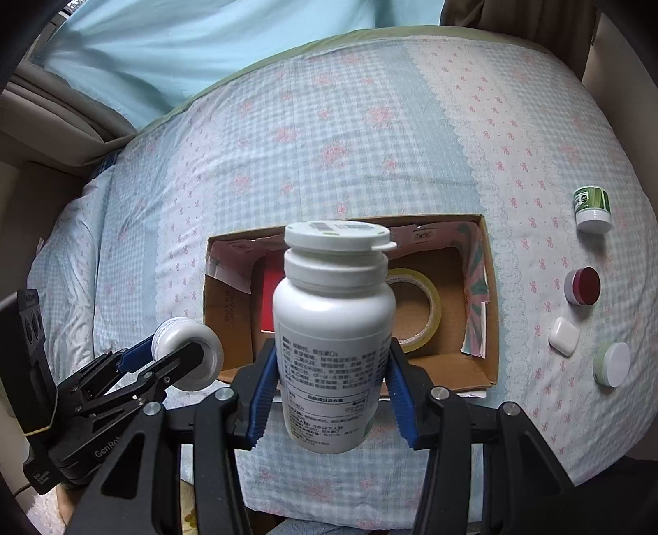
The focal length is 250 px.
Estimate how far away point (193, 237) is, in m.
0.42
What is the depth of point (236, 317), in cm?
32.8
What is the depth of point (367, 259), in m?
0.08
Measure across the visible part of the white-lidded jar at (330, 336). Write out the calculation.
Actual span ≈ 4.3 cm
Edges: (275, 336), (390, 337)
Span in pixels = √((390 - 275)² + (337 - 336)²) = 115 px
